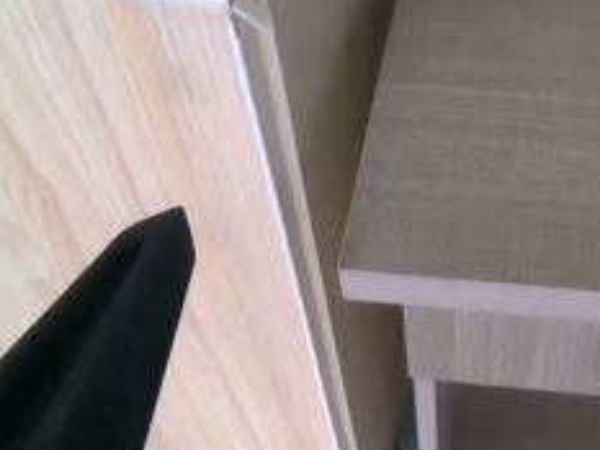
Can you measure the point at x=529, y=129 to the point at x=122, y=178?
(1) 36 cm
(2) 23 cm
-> 2
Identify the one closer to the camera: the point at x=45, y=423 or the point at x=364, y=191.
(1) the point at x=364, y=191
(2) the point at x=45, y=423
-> 2
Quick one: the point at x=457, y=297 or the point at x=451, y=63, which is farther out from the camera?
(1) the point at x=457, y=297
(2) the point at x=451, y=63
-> 2
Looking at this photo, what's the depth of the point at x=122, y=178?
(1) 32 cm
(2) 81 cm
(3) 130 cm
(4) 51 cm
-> 4
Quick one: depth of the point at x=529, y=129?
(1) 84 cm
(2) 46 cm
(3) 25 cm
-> 2
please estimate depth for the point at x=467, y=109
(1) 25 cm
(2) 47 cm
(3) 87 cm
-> 2
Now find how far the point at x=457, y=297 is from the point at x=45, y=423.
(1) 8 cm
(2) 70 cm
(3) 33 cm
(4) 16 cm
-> 3
